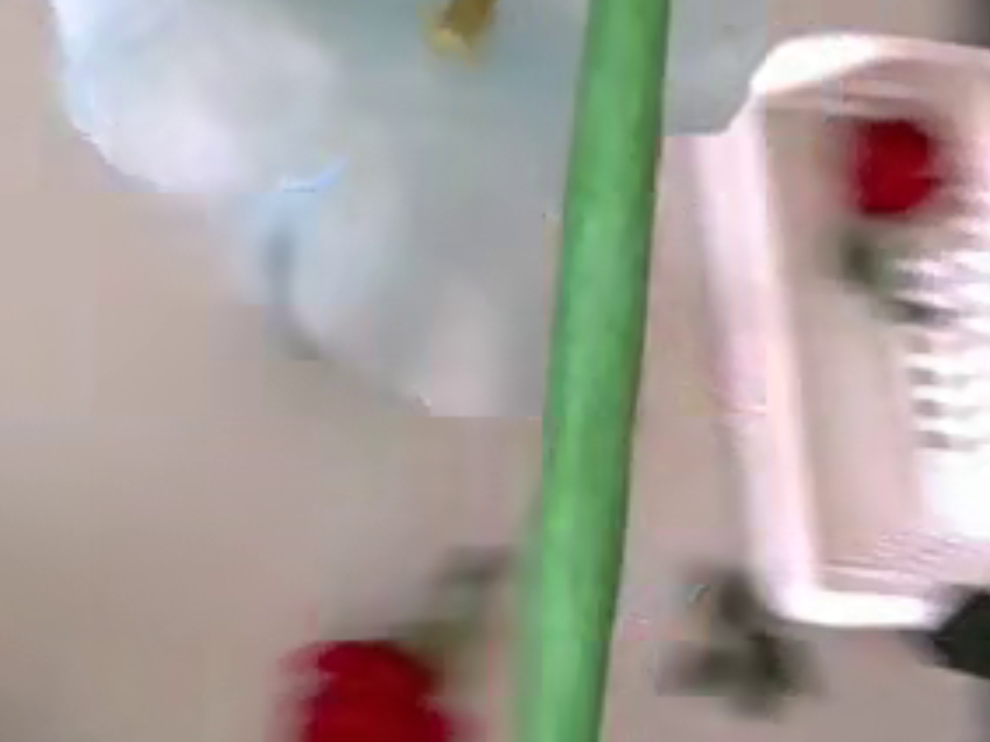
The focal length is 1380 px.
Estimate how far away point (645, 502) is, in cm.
82.8
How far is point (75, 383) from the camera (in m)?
0.567
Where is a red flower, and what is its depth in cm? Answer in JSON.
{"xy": [362, 722], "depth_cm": 61.0}
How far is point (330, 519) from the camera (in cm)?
65.8
